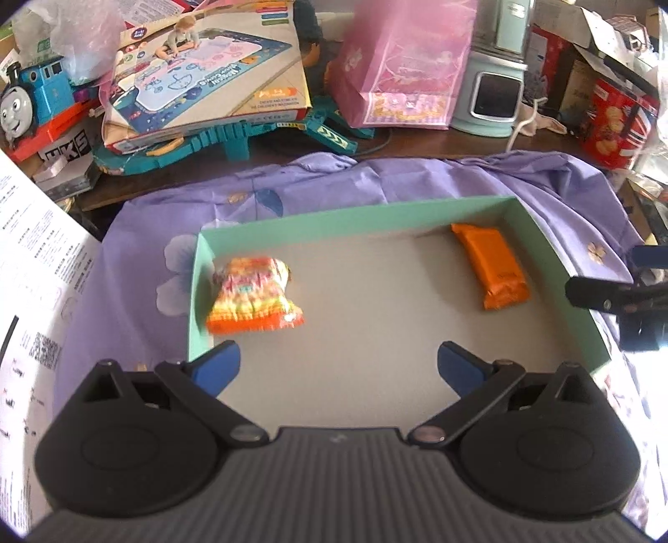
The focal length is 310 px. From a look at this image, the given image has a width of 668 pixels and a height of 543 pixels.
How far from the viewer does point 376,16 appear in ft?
1.049

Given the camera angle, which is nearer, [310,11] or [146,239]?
[146,239]

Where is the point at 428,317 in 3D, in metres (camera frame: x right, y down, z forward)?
(0.093, 0.051, 0.305)

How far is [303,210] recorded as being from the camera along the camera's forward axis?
40.2 cm

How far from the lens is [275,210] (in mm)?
403

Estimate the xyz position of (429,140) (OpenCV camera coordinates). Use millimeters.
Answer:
(167, -229, 513)

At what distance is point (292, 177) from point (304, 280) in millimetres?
167

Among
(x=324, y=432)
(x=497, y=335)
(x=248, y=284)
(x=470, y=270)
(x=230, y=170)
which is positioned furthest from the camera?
(x=230, y=170)

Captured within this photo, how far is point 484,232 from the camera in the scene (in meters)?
0.349

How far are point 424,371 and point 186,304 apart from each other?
10.05 inches

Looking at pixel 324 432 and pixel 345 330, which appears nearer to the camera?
pixel 324 432

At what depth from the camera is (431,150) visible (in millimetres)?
497

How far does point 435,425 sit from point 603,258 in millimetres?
510

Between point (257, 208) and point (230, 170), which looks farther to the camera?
point (230, 170)

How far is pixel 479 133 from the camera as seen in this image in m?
0.536

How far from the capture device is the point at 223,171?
17.51 inches

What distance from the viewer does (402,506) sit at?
0.040 m

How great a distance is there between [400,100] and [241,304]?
1.333 feet

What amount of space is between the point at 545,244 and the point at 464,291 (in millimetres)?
118

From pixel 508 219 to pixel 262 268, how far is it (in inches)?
12.41

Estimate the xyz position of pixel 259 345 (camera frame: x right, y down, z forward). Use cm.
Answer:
(-7.5, 7.5, 28.5)

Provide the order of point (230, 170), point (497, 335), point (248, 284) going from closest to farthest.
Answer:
point (248, 284), point (497, 335), point (230, 170)

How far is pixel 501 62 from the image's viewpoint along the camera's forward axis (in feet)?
1.364
